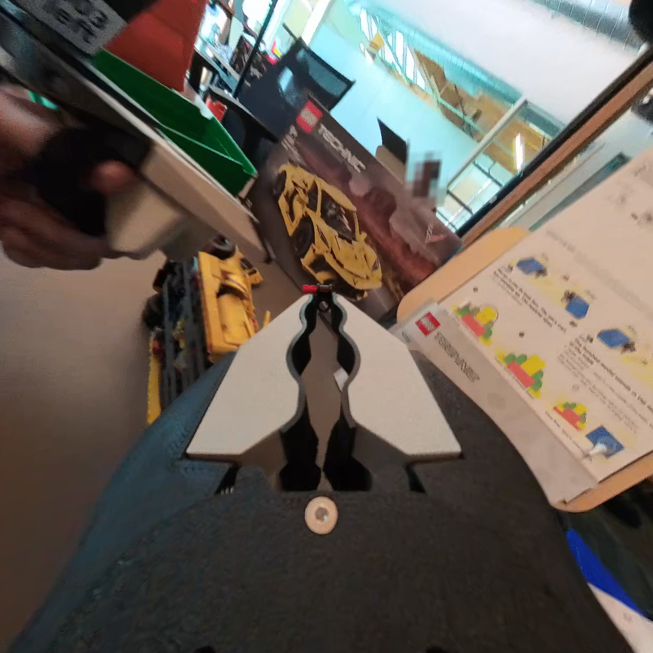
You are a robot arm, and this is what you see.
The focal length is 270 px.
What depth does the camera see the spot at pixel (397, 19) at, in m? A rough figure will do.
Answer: 3.94 metres.
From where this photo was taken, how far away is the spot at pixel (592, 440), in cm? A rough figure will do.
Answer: 33 centimetres.
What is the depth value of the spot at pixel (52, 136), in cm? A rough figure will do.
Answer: 12 centimetres.
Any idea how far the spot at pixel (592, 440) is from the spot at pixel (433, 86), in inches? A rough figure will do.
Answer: 205 inches.
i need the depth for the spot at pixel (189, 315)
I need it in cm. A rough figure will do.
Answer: 23 centimetres.
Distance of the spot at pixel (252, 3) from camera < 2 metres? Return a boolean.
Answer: False
